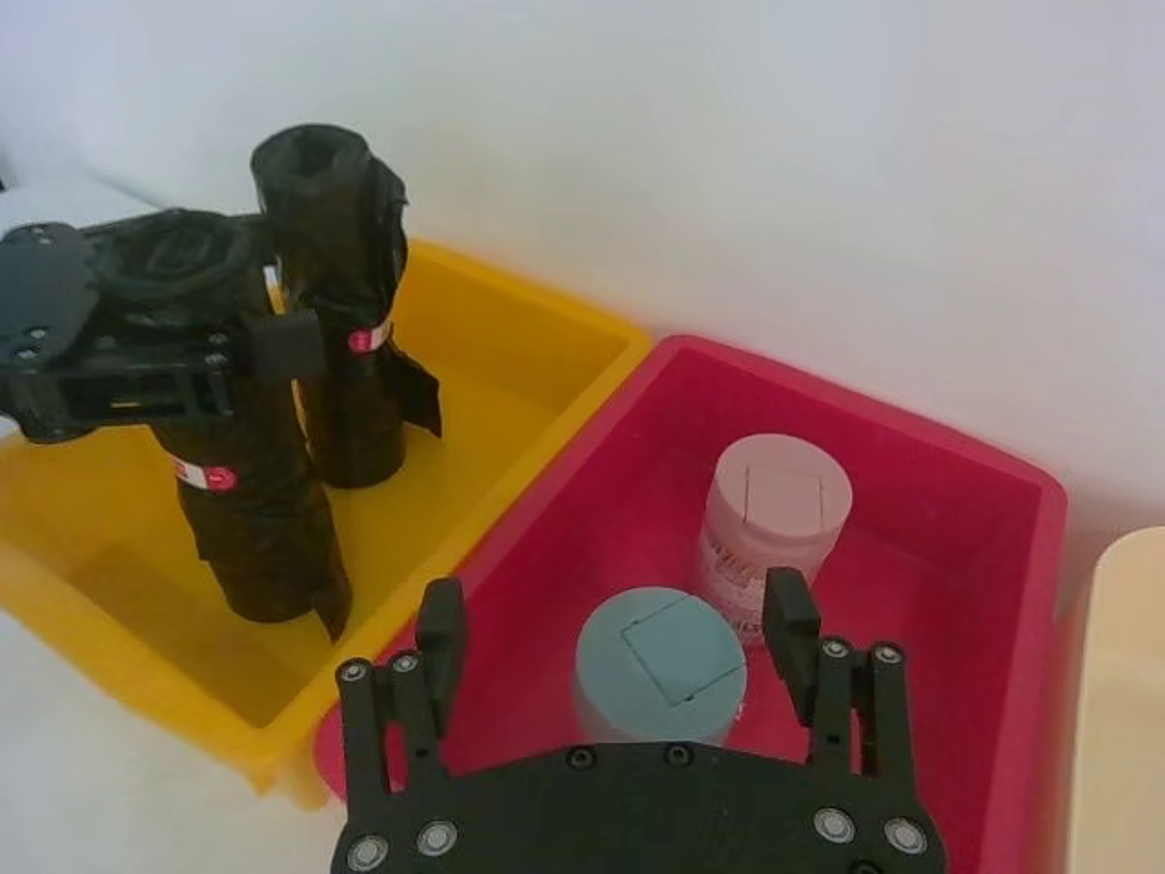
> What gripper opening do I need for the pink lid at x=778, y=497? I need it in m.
Roughly 0.049 metres
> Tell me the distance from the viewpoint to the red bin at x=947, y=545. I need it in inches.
Roughly 12.4 inches
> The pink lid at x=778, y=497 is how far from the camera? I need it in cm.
Roughly 25.4 centimetres
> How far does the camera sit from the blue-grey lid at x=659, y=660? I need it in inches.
Roughly 8.0 inches
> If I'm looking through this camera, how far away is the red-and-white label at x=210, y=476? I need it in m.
Roughly 0.235 metres
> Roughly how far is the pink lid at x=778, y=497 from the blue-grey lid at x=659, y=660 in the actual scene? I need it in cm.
Roughly 8.0 centimetres
